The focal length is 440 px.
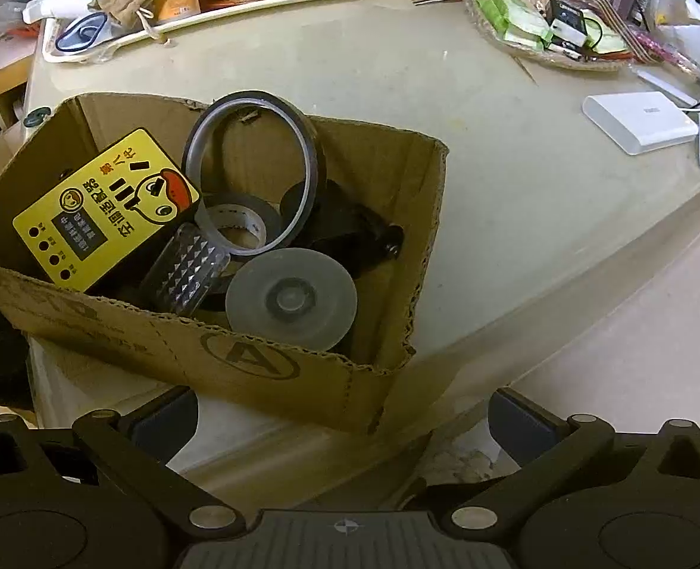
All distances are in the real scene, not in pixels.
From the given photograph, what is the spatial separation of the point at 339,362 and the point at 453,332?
0.123m

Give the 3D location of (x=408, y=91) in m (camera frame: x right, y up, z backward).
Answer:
(0.053, 0.174, -0.374)

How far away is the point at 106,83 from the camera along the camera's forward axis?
36.6cm

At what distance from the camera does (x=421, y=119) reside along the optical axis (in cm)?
35.1

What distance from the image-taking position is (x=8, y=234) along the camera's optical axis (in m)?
0.196

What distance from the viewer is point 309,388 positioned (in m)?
0.167

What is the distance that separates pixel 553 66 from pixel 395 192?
35.2 cm

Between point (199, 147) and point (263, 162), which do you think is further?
point (263, 162)

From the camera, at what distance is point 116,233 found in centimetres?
18.5

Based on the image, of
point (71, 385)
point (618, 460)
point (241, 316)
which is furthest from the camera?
point (71, 385)

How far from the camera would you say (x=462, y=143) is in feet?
1.107

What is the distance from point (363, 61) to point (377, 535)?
431 mm

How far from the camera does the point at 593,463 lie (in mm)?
72

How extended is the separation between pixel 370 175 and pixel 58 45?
0.384 m

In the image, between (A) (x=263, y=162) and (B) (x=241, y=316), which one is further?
(A) (x=263, y=162)

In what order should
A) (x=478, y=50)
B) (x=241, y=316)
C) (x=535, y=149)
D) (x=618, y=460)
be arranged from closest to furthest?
1. (x=618, y=460)
2. (x=241, y=316)
3. (x=535, y=149)
4. (x=478, y=50)

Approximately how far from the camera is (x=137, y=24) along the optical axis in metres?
0.378

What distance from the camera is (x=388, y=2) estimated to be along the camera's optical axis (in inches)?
19.67

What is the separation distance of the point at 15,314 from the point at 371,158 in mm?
217

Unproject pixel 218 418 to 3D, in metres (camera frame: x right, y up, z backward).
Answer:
(-0.065, -0.066, -0.208)

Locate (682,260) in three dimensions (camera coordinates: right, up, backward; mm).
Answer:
(413, 30, -440)

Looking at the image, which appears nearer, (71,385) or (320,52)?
(71,385)

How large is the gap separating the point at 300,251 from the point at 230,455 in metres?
0.104
